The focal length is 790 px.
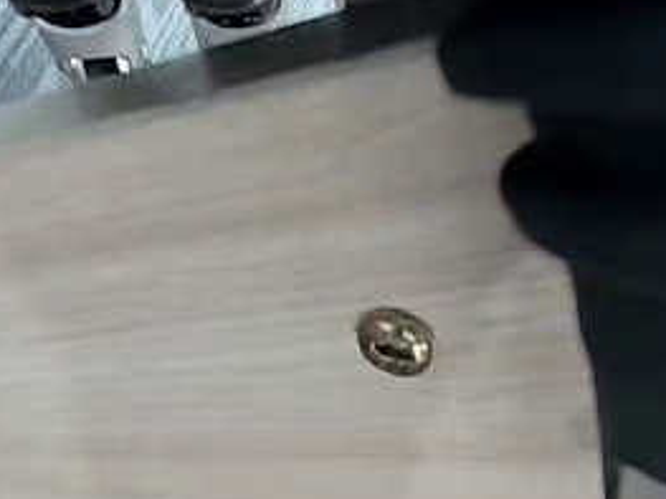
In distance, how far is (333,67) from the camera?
0.261 ft

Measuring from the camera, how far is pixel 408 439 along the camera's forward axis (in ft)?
0.335

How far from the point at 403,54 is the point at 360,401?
0.045 meters

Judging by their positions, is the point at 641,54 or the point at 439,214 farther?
the point at 439,214

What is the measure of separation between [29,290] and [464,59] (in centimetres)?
7.0

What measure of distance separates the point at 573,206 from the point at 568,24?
1.4 centimetres

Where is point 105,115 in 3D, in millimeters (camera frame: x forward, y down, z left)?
(93, -14, 26)

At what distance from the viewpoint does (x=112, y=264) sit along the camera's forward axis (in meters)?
0.102

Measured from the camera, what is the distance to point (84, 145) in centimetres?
9.2

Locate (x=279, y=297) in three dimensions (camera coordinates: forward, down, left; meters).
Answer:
(0.097, 0.006, 0.007)

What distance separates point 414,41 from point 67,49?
8.8cm

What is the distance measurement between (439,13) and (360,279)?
1.16 inches

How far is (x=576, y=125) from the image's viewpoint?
0.066 m

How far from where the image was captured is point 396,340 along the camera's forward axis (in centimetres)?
9.4

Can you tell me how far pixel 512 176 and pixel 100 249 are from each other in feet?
0.176

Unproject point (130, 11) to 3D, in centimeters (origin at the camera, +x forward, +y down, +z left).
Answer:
(14.6, -4.0, 3.5)

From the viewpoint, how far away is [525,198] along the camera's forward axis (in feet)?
0.236

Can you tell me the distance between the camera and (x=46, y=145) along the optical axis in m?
0.095

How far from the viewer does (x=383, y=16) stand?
0.079 metres

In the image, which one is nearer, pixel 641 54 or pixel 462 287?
pixel 641 54
